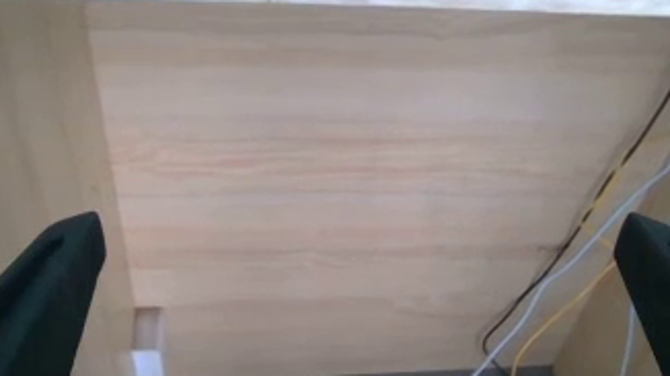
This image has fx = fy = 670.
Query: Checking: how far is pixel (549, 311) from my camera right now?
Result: 1.083 m
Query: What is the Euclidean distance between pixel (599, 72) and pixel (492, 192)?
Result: 0.195 m
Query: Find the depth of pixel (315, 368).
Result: 1.117 m
